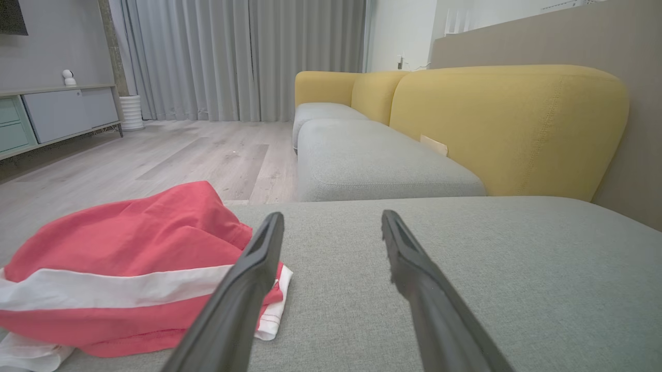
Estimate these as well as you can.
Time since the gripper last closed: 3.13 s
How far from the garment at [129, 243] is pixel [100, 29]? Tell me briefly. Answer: It comes to 12.0 feet.
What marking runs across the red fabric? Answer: A white stripe
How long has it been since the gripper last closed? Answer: 3.13 s
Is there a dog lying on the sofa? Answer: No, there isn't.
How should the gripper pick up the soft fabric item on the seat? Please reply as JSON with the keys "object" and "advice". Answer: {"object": "red and white fabric", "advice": "Pinch a raised fold gently, then lift slowly so it doesn't slip or snag."}
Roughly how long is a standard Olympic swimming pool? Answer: A standard Olympic swimming pool is 50 metres long.
